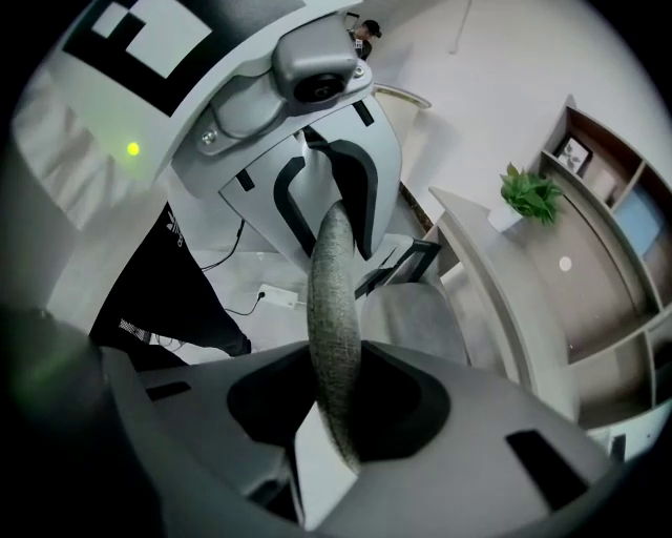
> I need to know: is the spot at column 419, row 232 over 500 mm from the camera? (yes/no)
Yes.
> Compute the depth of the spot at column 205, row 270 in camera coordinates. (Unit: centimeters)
76.7 cm.
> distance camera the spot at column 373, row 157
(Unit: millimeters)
73 mm.
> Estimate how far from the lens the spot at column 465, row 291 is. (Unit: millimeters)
718 mm.
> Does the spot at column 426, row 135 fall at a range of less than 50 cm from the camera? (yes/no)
No.
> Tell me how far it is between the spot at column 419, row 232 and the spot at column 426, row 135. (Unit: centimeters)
79.1 cm.
